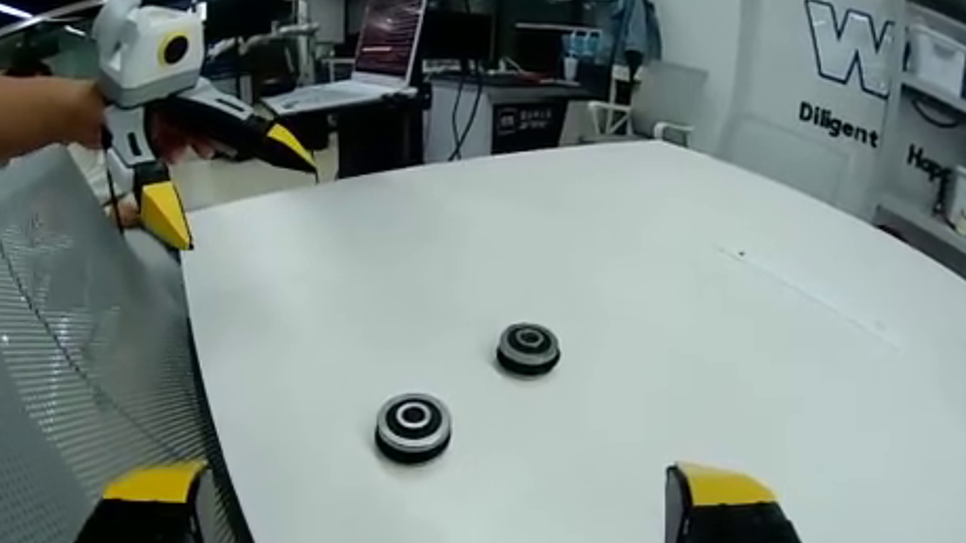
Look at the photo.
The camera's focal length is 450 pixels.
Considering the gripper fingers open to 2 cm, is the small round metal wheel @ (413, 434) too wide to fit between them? yes
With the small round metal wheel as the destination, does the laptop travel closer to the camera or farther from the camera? closer
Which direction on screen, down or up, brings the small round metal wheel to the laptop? up
